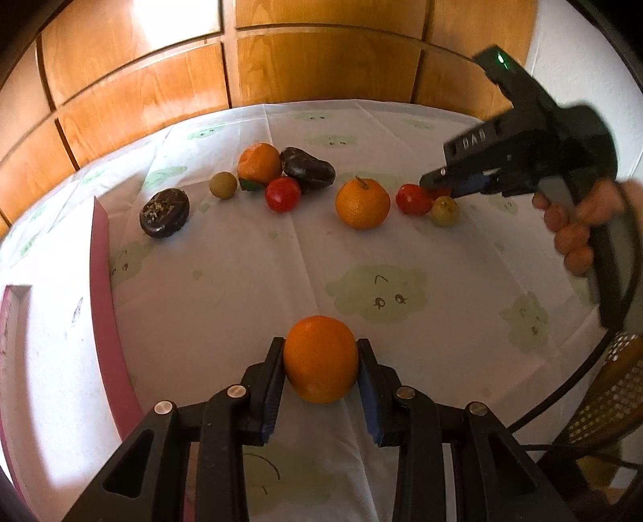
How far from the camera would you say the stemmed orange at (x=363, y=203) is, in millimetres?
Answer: Approximately 159 millimetres
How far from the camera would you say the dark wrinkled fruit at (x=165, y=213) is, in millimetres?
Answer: Approximately 154 millimetres
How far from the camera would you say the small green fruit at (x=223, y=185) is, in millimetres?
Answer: Approximately 184 millimetres
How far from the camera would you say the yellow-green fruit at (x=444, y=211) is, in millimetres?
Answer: Approximately 177 millimetres
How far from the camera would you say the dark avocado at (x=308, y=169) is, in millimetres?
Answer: Approximately 181 millimetres
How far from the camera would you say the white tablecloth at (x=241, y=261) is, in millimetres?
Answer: Approximately 158 millimetres
